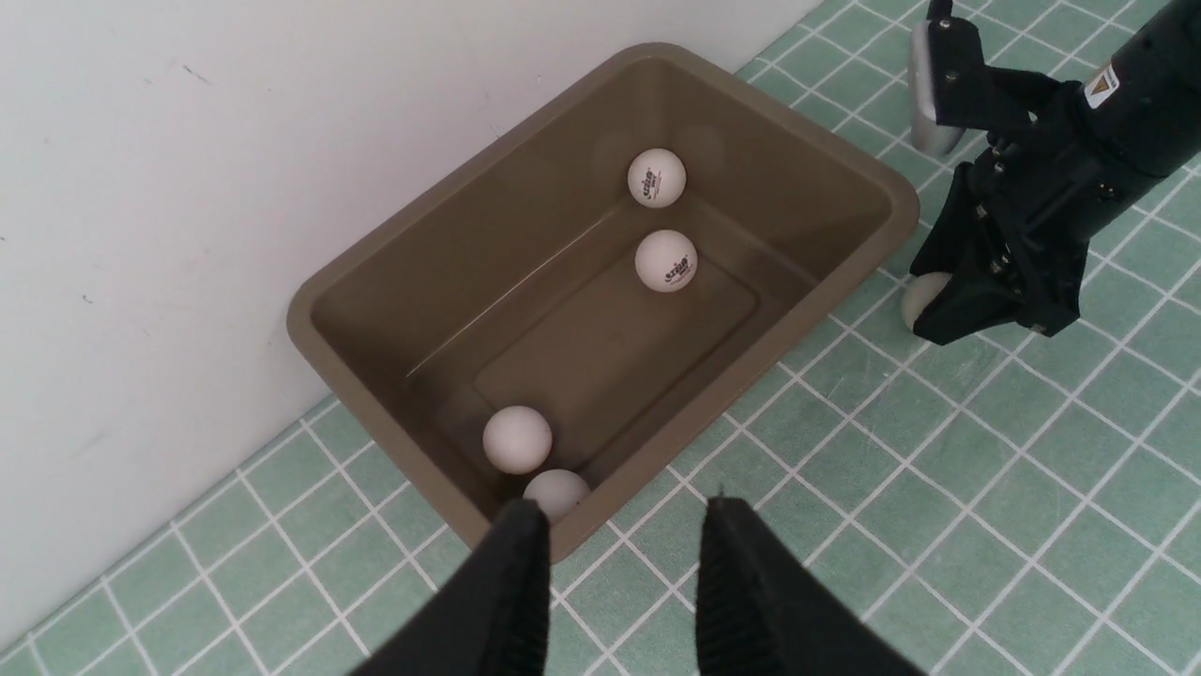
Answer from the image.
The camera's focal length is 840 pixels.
**Which word should go in the gap of 'in real life, the olive-brown plastic box @ <485, 311> is ___ than the ball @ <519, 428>', smaller or bigger?**
Bigger.

**Is it a mistake to try to cover the ball with a cloth cut exactly to the outline of the olive-brown plastic box @ <485, 311>?**
No.

